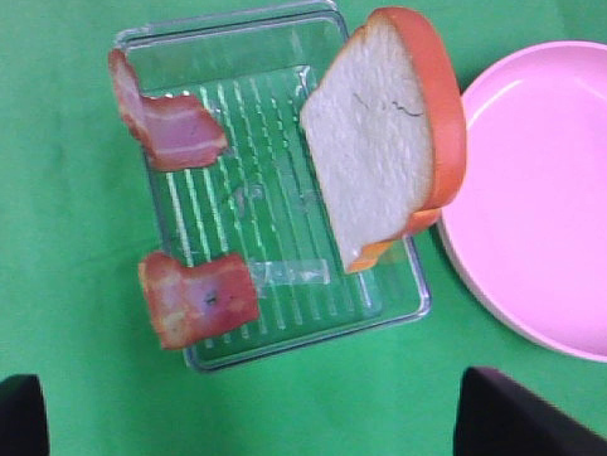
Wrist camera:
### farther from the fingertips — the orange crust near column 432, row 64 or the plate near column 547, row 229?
the plate

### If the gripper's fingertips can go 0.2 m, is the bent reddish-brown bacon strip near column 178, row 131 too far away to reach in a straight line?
yes

